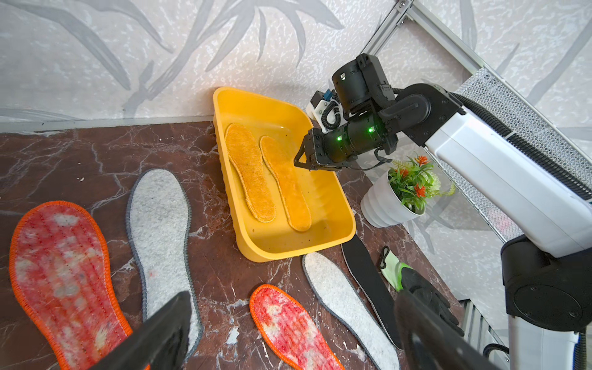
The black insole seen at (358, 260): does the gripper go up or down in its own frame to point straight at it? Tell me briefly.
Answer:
Move the gripper down.
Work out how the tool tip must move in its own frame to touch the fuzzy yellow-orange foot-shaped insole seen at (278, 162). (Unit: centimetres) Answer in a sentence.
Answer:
Shift 3.9 cm to the left, 9.2 cm down and 39.7 cm forward.
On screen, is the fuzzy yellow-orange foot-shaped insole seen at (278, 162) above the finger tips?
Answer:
Yes.
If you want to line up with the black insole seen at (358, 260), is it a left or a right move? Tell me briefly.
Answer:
Right, that's it.
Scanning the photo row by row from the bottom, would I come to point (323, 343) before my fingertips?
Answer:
Yes.
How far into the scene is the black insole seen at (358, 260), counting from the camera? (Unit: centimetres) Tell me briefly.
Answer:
Roughly 46.9 cm.
